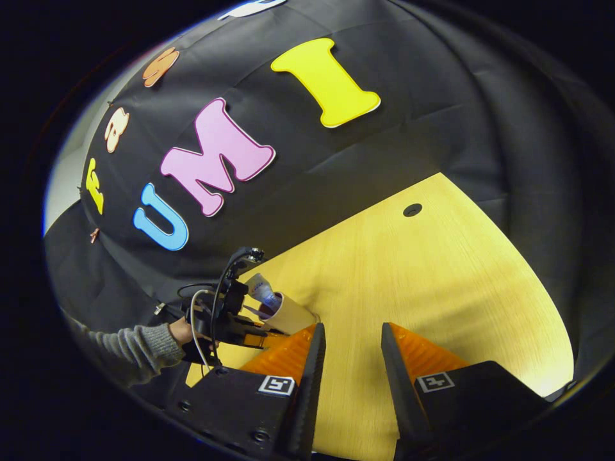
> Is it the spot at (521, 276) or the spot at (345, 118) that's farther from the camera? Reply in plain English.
The spot at (345, 118) is the farther one.
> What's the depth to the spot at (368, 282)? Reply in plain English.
Maybe 0.369 metres.
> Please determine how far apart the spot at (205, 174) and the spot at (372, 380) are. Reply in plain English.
Estimated: 0.690 metres.
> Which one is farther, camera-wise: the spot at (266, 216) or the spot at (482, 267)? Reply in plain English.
Probably the spot at (266, 216).
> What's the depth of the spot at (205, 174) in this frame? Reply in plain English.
Looks like 0.565 metres.
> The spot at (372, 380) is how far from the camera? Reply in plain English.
About 0.200 metres from the camera.
